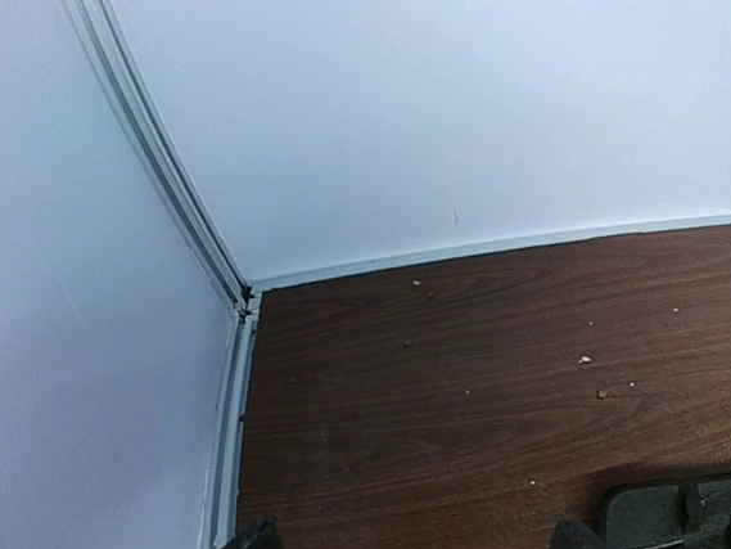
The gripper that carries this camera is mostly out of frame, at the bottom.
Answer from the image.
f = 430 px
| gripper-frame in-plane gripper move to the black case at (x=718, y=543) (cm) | right: 26, down: 19 |
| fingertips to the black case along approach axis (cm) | 11 |
